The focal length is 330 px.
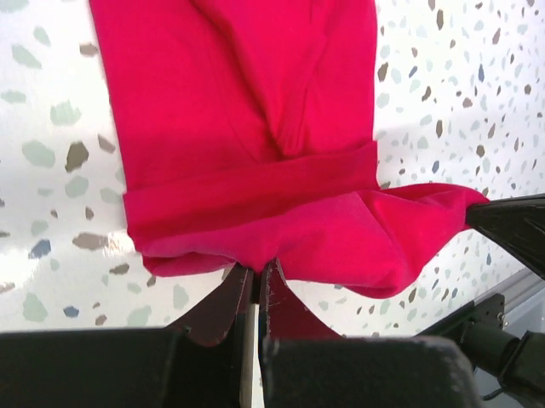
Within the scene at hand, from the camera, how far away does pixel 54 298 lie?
0.733ft

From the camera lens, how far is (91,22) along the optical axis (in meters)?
0.21

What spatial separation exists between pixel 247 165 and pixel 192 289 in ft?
0.37

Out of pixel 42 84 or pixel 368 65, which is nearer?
pixel 42 84

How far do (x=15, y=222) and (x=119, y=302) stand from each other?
0.09 metres

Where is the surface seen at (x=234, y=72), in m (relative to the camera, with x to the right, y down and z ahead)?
(-0.034, -0.105, 0.257)

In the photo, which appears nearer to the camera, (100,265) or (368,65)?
(100,265)

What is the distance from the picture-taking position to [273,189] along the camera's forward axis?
284 mm

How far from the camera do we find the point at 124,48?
0.21 m

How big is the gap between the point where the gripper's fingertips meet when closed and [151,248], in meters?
0.11

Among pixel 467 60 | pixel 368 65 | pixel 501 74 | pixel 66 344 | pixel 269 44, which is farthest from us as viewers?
pixel 501 74

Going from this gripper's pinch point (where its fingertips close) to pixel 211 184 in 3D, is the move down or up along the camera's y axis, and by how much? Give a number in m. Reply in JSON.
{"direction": "up", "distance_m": 0.041}

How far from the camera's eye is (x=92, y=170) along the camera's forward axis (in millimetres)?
222

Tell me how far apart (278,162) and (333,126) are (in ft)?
0.23

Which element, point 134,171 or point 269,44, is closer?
point 134,171

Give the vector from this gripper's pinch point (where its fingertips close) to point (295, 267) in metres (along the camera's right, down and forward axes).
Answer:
(0.016, 0.005, 0.012)

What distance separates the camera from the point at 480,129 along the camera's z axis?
439mm

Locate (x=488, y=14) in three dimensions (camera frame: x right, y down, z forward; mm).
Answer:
(259, -237, 405)

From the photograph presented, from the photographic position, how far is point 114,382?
0.03 metres

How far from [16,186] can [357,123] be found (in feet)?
0.91

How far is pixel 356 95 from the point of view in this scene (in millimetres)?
319

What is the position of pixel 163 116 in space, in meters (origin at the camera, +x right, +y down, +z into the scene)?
(-0.081, -0.065, 0.236)

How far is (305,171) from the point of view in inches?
11.63

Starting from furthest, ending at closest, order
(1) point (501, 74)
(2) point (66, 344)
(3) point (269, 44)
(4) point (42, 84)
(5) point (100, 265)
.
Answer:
(1) point (501, 74)
(3) point (269, 44)
(5) point (100, 265)
(4) point (42, 84)
(2) point (66, 344)

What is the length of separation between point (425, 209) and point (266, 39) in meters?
0.17

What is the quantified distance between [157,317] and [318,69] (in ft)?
0.82

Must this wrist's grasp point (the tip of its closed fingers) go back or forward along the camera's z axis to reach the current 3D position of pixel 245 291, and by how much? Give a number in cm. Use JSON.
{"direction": "back", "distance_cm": 4.9}
